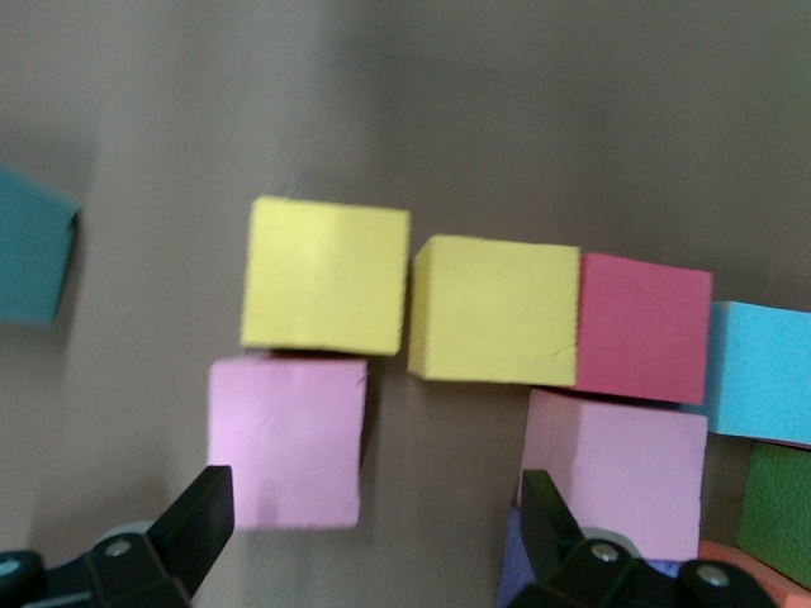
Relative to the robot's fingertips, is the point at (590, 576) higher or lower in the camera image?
lower
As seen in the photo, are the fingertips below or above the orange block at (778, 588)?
above
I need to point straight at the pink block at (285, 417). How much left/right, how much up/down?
left: 3.7cm / up: 1.9cm
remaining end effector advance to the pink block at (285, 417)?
around 2.6cm
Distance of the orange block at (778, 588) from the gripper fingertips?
around 19.4cm
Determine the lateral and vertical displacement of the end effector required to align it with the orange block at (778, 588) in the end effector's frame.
right: 17.5cm / down: 6.7cm
